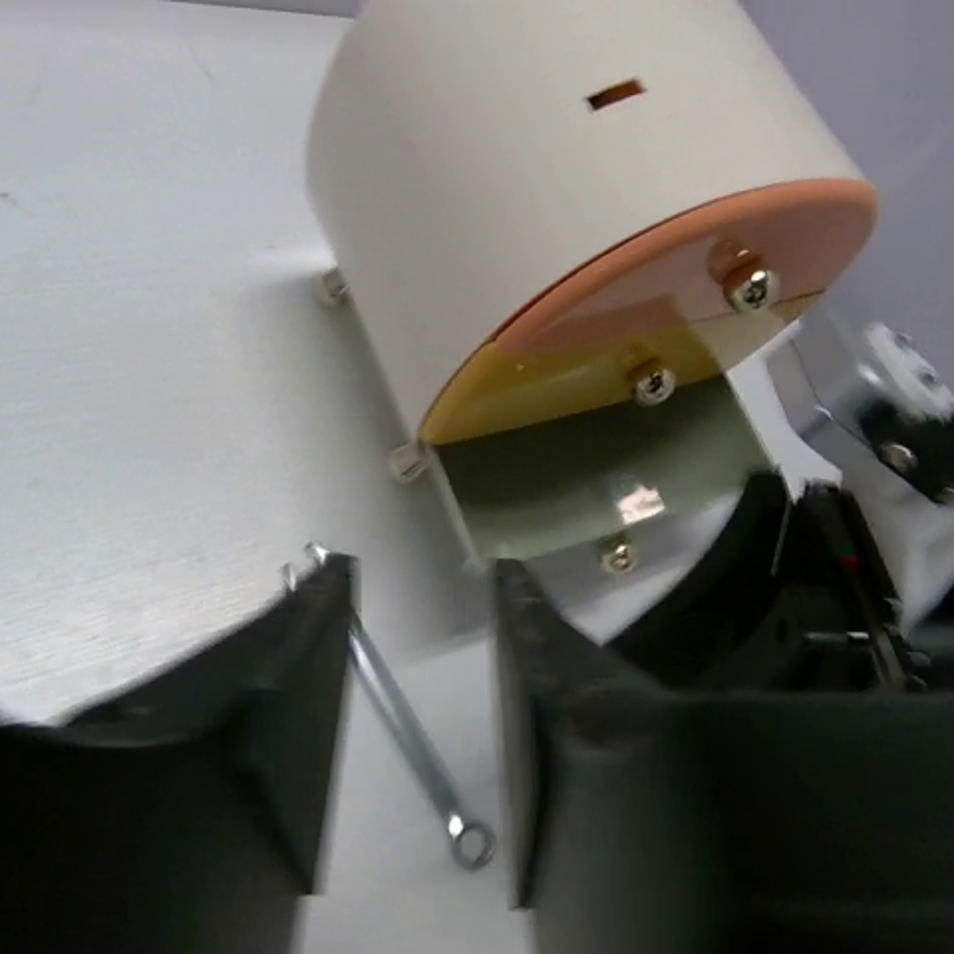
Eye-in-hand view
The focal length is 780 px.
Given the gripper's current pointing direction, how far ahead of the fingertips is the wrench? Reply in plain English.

It's 3.1 centimeters.

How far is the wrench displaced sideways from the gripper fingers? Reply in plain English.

For the wrench: 1.6 centimeters to the right.

